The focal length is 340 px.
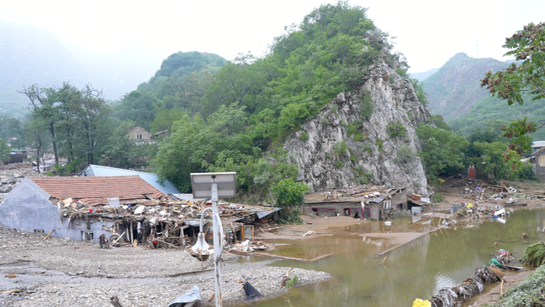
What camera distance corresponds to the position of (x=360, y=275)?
1669 cm

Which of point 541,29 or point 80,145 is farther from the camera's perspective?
point 80,145

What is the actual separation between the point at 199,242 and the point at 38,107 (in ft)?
172

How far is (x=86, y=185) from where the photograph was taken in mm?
27438

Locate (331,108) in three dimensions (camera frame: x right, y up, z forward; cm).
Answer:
(759, 581, 4312)

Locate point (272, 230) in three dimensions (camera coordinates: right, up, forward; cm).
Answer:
(-3, -616, 2691)

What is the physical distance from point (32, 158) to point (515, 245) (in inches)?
2592

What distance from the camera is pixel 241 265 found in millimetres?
18094

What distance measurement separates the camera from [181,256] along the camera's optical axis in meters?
18.7

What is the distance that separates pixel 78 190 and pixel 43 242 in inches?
228

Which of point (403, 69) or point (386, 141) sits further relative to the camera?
point (403, 69)

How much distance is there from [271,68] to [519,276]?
41294 millimetres

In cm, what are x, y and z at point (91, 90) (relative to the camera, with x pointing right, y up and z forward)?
(-2685, 932, 4997)

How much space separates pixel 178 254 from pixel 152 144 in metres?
33.7

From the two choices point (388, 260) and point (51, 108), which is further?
point (51, 108)

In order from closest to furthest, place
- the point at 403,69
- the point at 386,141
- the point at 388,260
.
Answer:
the point at 388,260 < the point at 386,141 < the point at 403,69

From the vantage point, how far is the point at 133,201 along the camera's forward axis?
26906 mm

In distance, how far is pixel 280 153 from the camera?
39.1 metres

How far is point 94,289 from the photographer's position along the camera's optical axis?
13266mm

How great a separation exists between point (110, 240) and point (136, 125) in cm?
4859

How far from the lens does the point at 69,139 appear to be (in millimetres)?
48625

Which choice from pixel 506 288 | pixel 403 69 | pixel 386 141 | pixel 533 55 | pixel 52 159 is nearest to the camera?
pixel 533 55

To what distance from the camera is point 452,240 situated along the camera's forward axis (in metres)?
24.5
